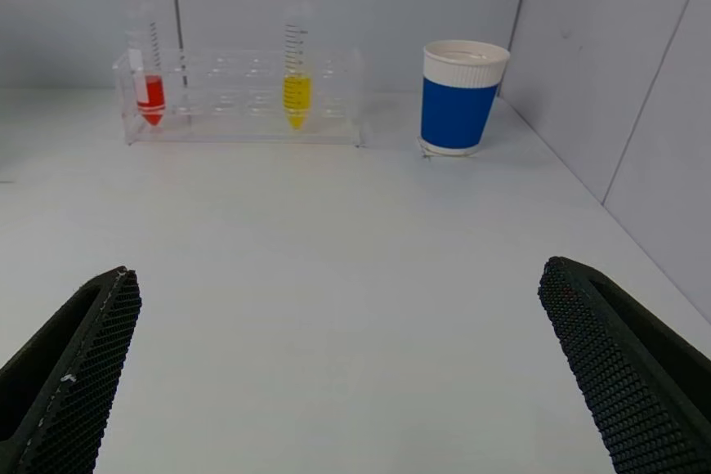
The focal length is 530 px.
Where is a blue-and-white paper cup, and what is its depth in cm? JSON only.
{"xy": [463, 68], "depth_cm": 46.1}
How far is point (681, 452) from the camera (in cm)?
7.7
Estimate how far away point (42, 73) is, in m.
0.666
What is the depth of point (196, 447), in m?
0.255
